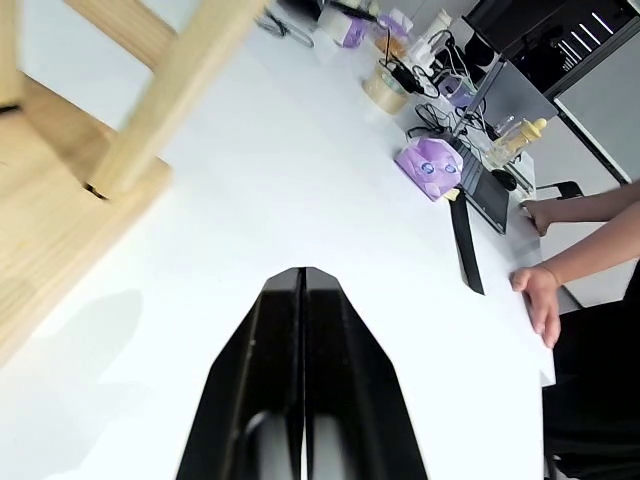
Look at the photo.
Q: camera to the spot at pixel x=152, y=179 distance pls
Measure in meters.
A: 0.250 metres
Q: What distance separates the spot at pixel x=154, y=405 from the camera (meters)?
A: 0.190 metres
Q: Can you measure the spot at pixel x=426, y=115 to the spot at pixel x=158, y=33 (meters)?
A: 0.920 metres
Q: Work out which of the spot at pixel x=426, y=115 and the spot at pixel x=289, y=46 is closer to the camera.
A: the spot at pixel x=289, y=46
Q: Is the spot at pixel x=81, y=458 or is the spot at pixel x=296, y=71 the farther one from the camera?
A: the spot at pixel x=296, y=71
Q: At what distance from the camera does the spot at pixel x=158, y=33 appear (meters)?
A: 0.170 metres
